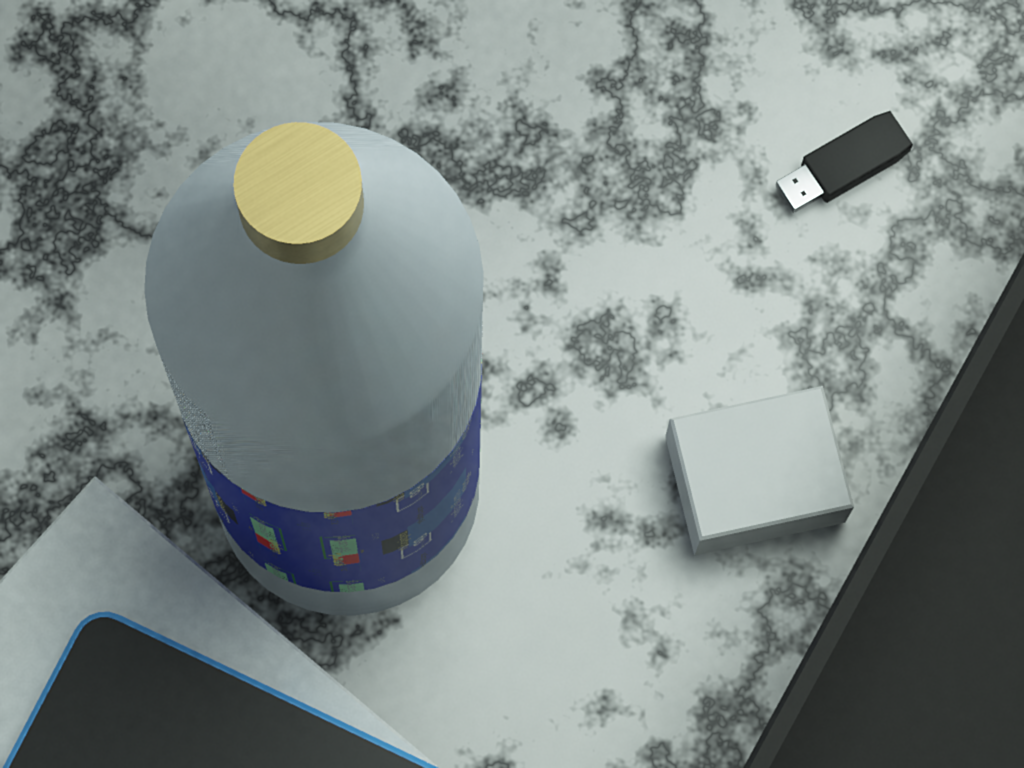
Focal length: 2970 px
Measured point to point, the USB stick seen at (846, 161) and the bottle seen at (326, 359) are 0.332 meters apart.
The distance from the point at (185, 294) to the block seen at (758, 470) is 0.282 meters.
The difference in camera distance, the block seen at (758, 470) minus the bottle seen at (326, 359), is 0.236 meters.
